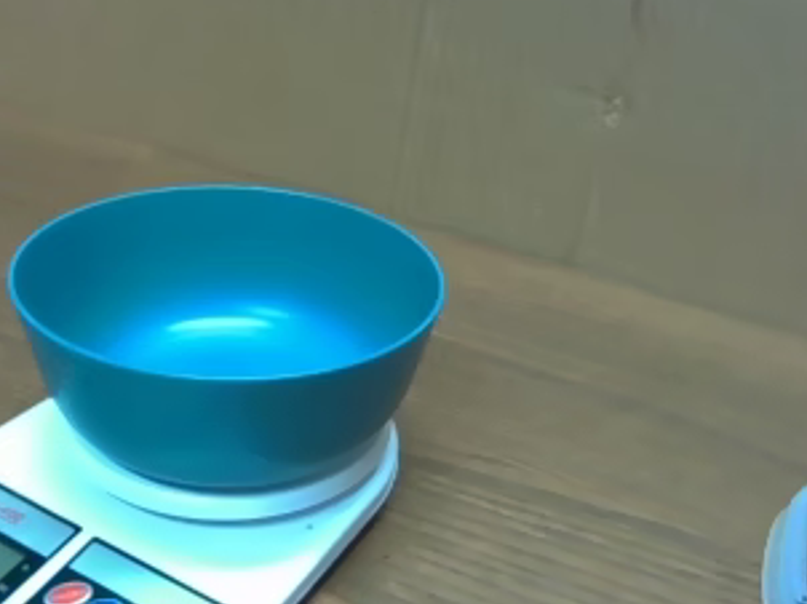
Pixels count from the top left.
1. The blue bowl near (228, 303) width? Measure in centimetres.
Best guess: 13.4 centimetres.
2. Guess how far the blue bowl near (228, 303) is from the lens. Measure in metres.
About 0.420 metres.
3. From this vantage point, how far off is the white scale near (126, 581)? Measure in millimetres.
About 305 millimetres from the camera.
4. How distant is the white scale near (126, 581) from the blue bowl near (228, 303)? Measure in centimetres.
They're about 15.6 centimetres apart.
